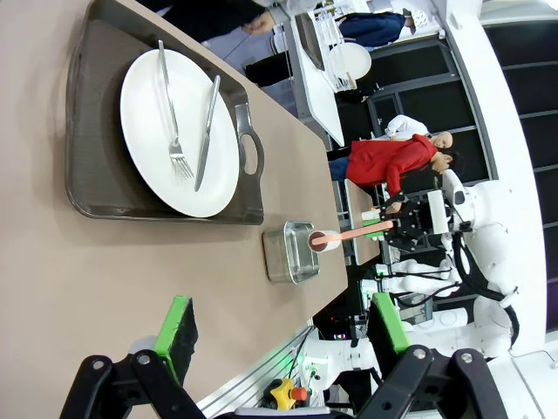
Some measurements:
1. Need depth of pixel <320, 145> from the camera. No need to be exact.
48 in
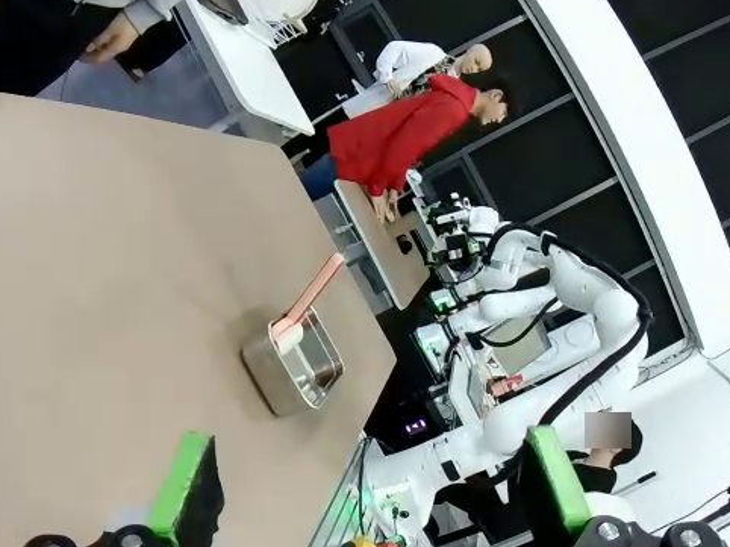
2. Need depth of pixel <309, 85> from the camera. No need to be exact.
206 in
